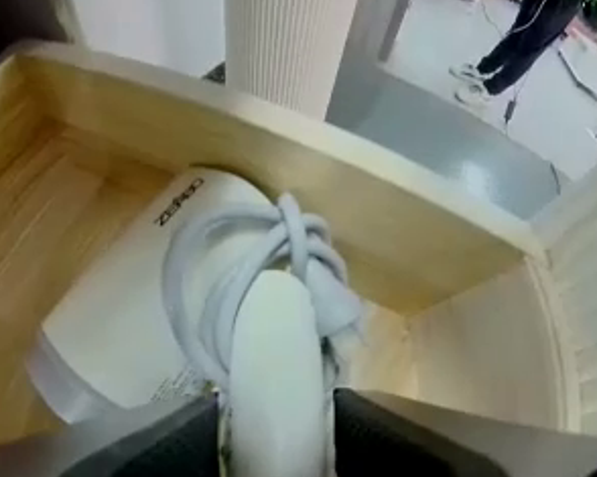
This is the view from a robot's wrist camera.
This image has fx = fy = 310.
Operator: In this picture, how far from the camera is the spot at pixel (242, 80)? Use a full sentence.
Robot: The distance between the camera and the spot at pixel (242, 80) comes out to 0.648 metres.
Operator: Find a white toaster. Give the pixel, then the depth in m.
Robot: This image doesn't seem to have a white toaster in it.
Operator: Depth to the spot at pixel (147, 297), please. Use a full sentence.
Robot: Along the camera's viewing axis, the spot at pixel (147, 297) is 0.096 metres out.
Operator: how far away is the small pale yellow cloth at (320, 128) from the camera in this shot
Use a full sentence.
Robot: No small pale yellow cloth in view, so I can't say.
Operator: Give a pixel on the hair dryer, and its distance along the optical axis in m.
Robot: (277, 358), 0.094 metres
